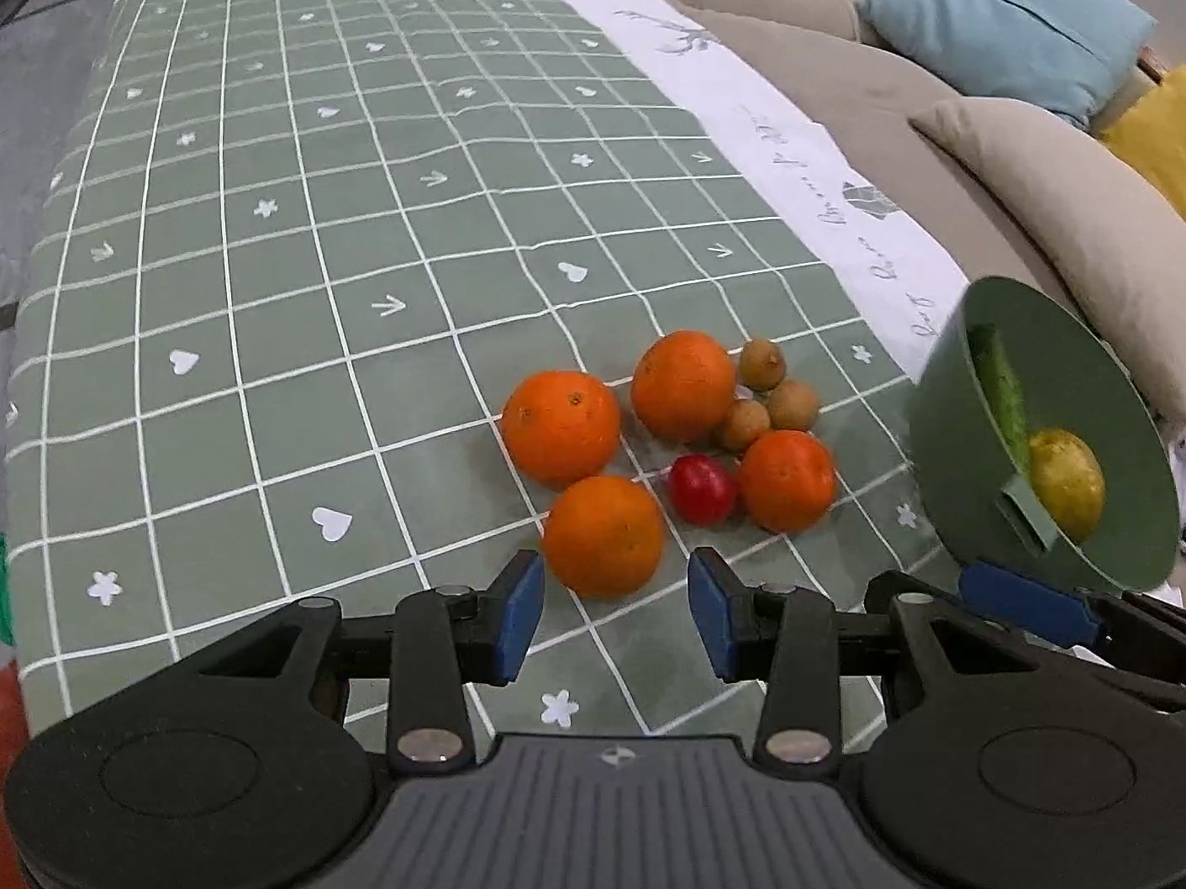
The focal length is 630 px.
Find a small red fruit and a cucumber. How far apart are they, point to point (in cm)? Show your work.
Small red fruit: pixel (703, 491), depth ≈ 24.5 cm
Cucumber: pixel (998, 378), depth ≈ 29.7 cm
Gap in the image plane ≈ 18.1 cm
Depth gap = 29.7 - 24.5 = 5.2 cm
Distance = √(gap in the image plane² + depth gap²) = √(18.1² + 5.2²) = 18.8 cm
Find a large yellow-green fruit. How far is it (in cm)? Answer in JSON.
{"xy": [1067, 484], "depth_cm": 27.0}
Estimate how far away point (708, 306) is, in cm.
33.3
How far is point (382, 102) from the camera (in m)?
0.367
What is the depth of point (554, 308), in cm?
30.1
